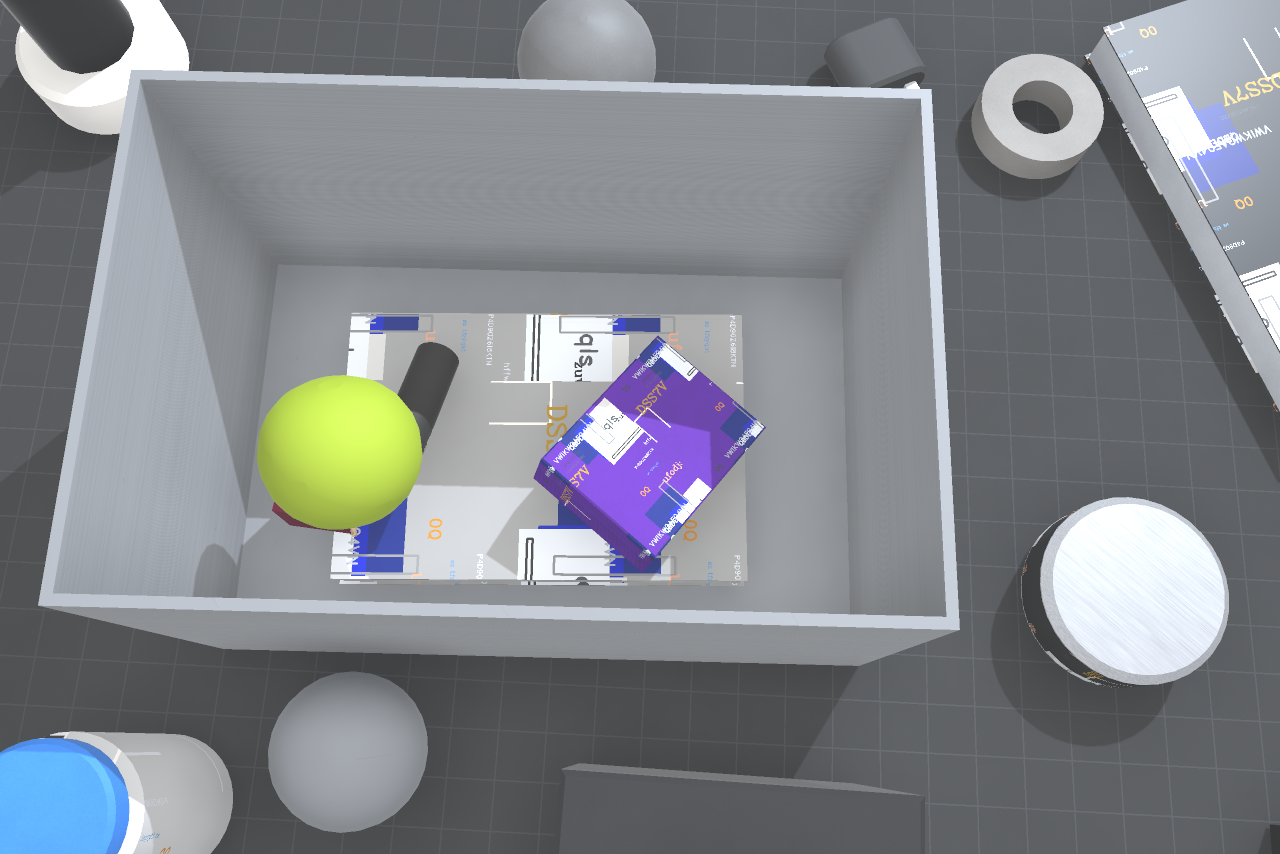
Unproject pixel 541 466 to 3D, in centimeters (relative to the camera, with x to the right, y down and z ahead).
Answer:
(-4.4, 1.7, 49.2)

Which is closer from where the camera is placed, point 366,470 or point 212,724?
point 366,470

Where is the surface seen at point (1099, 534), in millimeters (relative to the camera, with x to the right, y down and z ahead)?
(209, 49, 507)

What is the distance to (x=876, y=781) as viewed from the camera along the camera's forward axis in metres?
0.511

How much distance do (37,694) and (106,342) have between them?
21.9 centimetres

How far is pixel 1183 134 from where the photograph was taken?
57.4 centimetres

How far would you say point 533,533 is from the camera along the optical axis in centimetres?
52.1

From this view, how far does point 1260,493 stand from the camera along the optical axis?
1.801 feet

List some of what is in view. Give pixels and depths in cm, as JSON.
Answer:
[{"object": "box", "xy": [648, 453], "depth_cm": 49.6}, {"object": "ball", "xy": [587, 43], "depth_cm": 53.8}]

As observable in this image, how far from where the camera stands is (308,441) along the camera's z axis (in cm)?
42.3

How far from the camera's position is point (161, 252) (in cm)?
43.9

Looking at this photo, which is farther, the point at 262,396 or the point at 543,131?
the point at 262,396

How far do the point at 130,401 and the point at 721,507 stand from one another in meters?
0.257

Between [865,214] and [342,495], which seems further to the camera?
[865,214]

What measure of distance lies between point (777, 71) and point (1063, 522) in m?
0.286

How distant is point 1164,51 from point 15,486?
62.8cm

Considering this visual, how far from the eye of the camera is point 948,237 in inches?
23.08

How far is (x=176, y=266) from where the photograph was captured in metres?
0.453
